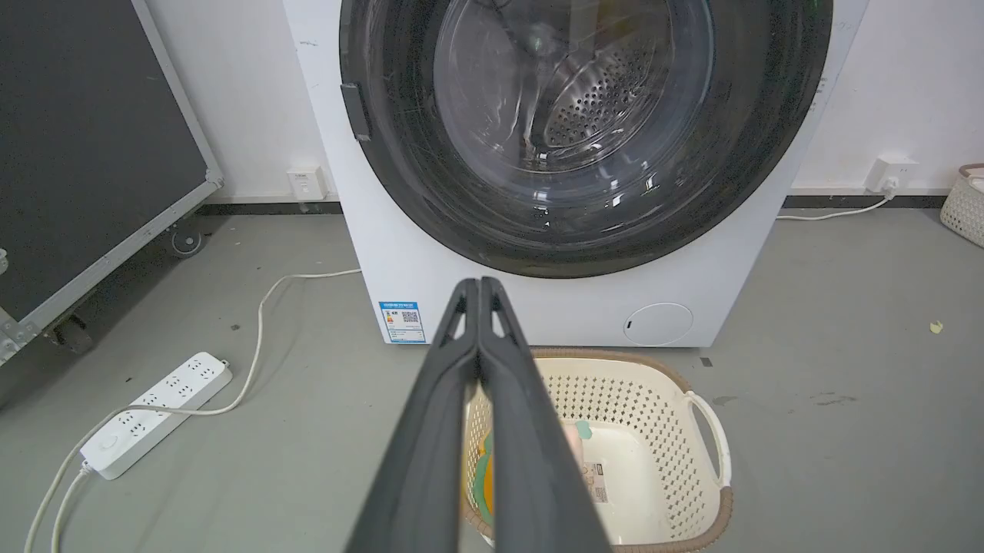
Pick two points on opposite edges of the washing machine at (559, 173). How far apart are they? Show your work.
Physical size ≈ 59.8 cm
Opposite edges: (328, 173), (796, 173)
Size in pixels = 796 - 328 = 468 px
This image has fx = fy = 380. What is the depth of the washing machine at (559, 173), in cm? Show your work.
Depth = focal length · physical size / size in pixels = 380 · 59.8 / 468 = 48.6 cm
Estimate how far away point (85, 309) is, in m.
0.91
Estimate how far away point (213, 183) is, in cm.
105.9
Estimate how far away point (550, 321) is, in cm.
64.6
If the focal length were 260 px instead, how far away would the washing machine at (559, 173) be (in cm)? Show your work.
Depth = focal length · physical size / size in pixels = 260 · 59.8 / 468 = 33.2 cm
